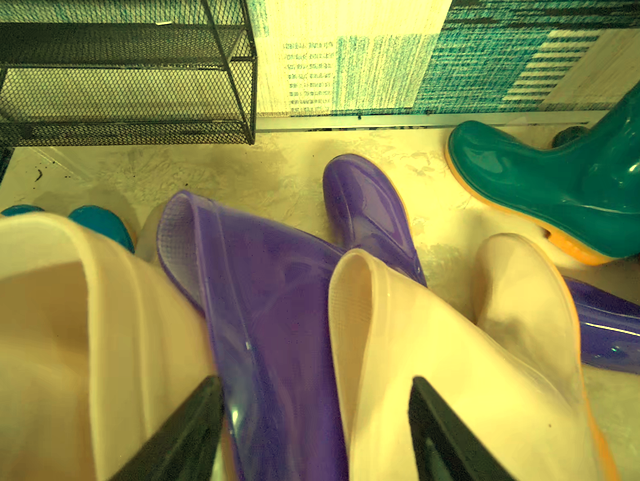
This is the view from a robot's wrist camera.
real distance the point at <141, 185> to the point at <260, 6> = 26.7 centimetres
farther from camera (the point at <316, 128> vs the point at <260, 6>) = the point at <316, 128>
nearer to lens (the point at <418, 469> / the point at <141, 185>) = the point at <418, 469>
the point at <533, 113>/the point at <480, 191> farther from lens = the point at <533, 113>
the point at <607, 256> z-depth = 33.1 centimetres
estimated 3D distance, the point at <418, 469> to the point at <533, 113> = 54.0 centimetres
